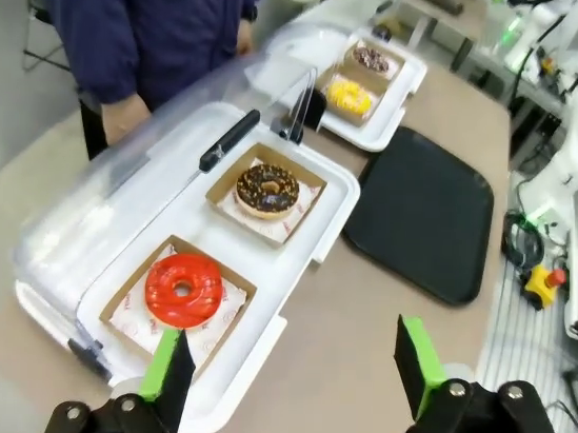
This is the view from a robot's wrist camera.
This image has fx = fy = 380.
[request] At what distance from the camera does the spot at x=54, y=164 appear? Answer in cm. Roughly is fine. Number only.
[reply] 149
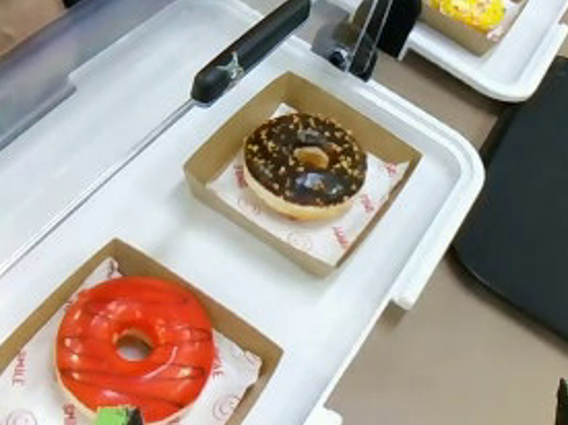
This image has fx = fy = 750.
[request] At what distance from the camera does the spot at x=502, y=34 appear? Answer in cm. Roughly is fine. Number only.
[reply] 75
